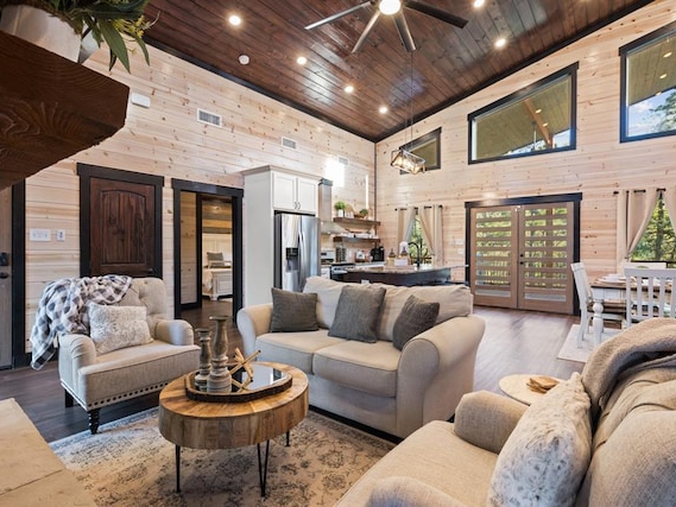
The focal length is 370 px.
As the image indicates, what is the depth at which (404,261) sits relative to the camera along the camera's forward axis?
5.79 metres

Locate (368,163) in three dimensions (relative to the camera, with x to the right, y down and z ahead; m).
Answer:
(0.73, -2.12, 8.63)

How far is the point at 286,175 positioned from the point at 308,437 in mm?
4237

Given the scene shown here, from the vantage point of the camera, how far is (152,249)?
4836mm

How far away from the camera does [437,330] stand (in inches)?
90.2

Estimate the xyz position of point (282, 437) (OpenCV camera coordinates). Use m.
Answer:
(-0.35, 1.17, 2.35)

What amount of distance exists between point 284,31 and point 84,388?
14.8 feet

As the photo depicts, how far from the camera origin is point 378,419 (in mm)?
2327

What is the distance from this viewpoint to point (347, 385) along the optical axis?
2.43 metres

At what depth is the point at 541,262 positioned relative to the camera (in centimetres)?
666

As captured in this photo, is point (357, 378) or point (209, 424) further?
point (357, 378)

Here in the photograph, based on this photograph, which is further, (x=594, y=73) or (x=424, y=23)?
(x=594, y=73)

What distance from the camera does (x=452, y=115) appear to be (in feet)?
25.0

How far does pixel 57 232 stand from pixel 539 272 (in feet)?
23.8

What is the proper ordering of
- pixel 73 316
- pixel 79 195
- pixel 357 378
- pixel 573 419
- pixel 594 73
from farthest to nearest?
1. pixel 594 73
2. pixel 79 195
3. pixel 73 316
4. pixel 357 378
5. pixel 573 419

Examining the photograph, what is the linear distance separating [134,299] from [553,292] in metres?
6.54

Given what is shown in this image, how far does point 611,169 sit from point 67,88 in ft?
24.1

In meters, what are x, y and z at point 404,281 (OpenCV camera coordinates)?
(0.90, 0.38, 4.92)

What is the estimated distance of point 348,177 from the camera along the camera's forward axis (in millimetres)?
8043

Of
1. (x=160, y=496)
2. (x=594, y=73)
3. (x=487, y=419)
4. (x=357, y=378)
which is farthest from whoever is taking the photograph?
(x=594, y=73)

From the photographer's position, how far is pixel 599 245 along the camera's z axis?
608 cm

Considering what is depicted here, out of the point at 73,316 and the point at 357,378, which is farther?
the point at 73,316

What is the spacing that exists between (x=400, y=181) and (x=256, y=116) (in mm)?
3710
